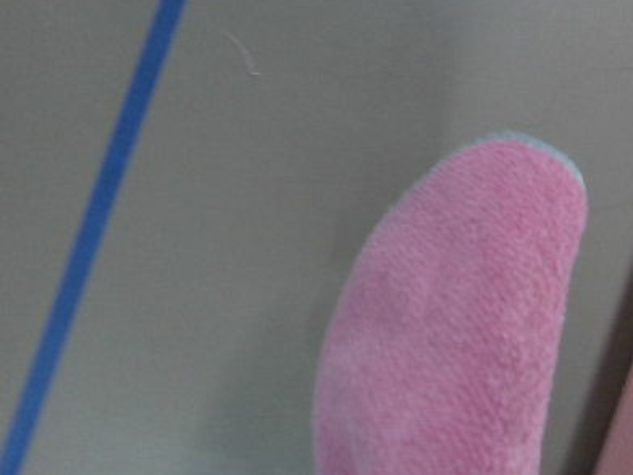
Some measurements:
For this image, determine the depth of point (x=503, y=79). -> 33.5 centimetres.
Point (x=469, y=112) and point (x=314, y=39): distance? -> 7.8 centimetres.
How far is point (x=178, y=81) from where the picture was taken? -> 32.7 centimetres.
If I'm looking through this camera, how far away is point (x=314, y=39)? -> 32.8 centimetres.
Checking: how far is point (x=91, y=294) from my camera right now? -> 34.0 centimetres.
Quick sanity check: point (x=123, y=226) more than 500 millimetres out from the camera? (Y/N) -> N.
